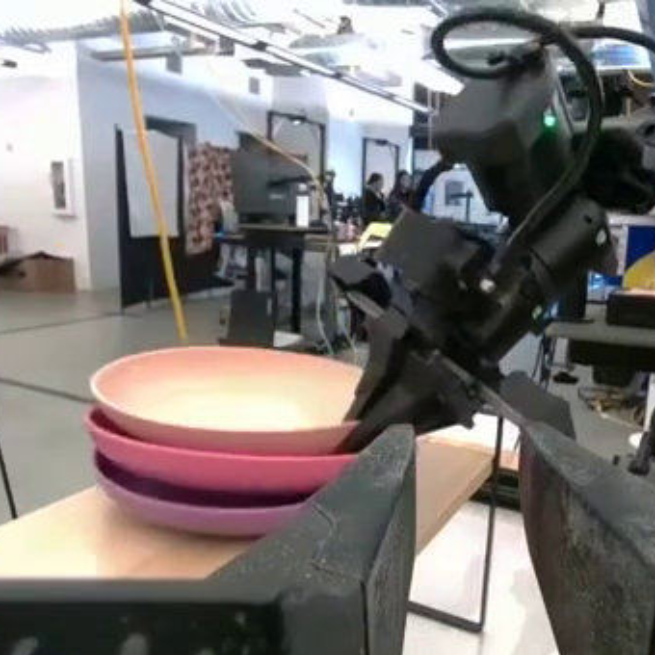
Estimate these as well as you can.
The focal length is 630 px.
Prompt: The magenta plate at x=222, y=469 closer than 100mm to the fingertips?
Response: No

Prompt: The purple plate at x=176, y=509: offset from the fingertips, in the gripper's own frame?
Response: Left 129mm, then down 127mm, then forward 171mm

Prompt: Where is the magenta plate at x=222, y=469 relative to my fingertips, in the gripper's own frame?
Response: Left 106mm, then down 108mm, then forward 179mm

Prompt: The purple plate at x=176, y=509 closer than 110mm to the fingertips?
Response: No

